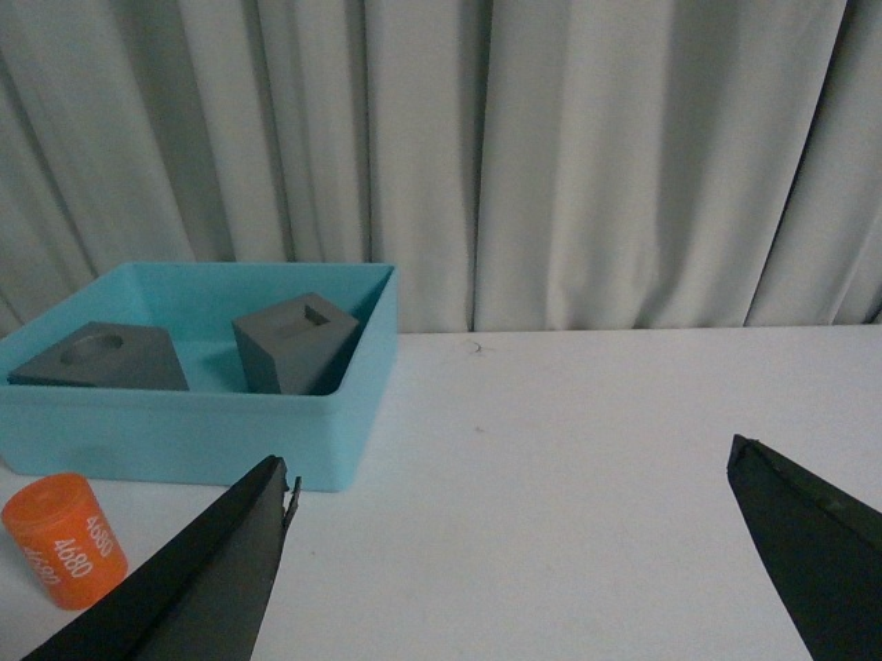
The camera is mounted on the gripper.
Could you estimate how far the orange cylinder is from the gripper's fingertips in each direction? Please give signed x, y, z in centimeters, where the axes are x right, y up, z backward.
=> (-24.0, -8.9, -22.7)
